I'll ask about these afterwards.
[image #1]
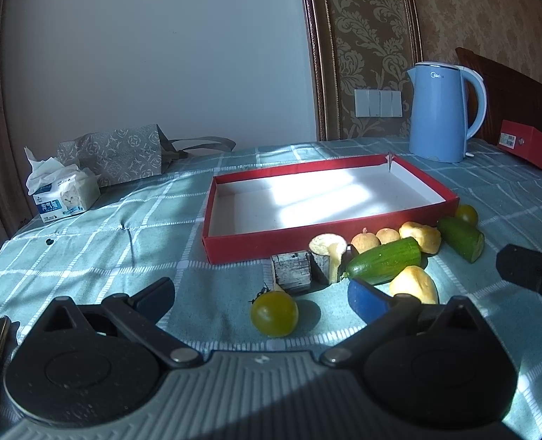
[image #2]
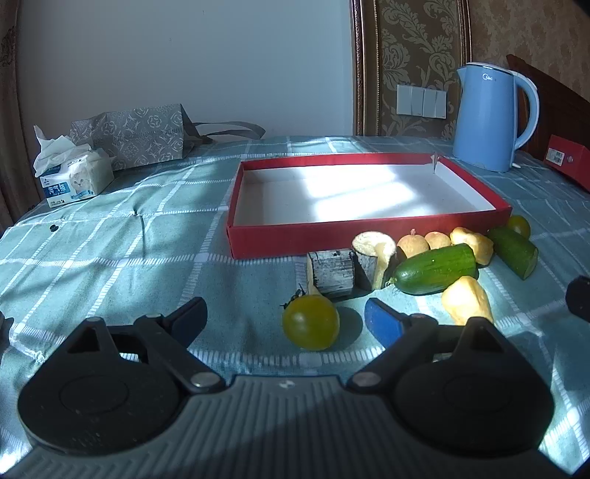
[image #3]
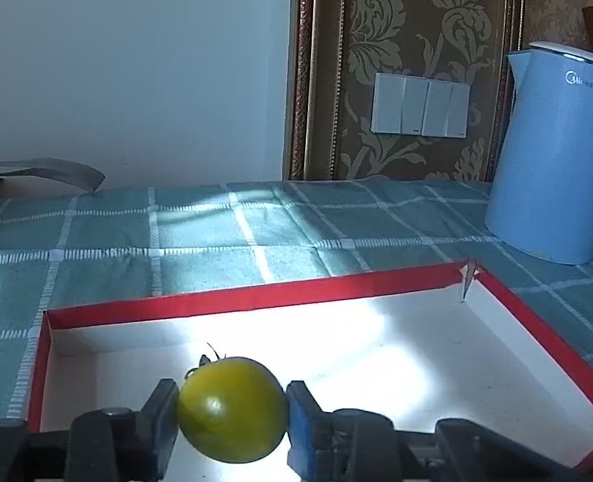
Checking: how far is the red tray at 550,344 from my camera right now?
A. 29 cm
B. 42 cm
A.
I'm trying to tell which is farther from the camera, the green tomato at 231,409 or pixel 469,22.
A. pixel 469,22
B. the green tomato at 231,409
A.
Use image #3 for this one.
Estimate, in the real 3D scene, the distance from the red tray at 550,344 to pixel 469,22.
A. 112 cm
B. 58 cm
B.
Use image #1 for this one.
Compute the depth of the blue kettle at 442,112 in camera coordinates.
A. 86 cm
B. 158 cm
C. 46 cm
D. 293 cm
C.
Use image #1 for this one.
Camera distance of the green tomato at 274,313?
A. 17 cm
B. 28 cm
A.
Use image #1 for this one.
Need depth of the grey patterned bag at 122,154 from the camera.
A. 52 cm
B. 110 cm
A.
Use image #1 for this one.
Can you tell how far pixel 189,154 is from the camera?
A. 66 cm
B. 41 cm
A.
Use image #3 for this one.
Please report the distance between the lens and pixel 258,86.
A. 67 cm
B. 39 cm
A.
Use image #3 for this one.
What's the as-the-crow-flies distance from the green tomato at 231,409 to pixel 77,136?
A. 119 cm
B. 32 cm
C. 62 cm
C.
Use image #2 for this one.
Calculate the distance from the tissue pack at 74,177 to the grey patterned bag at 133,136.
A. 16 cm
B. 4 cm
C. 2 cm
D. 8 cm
A.
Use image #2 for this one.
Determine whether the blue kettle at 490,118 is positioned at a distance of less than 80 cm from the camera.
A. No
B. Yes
B.
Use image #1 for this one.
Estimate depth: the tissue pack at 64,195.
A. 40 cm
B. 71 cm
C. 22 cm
A.
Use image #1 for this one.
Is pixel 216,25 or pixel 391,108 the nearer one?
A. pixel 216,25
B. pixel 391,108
A.
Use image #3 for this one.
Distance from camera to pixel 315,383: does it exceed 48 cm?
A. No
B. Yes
A.
